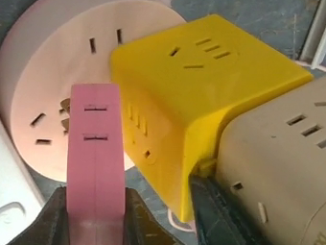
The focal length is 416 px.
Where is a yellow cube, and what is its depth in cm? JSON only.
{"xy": [197, 76], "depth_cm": 15.5}
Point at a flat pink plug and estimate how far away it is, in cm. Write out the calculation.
Position in the image: (96, 172)
Endpoints: (67, 185), (125, 185)
Size in pixels = 125 - 67 = 58 px
Actual size ≈ 1.7 cm
Distance from the camera = focal length · actual size / size in pixels = 416 · 1.7 / 58 = 12.2 cm
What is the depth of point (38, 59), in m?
0.165
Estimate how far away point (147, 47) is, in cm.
17.5
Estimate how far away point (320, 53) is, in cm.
28.4
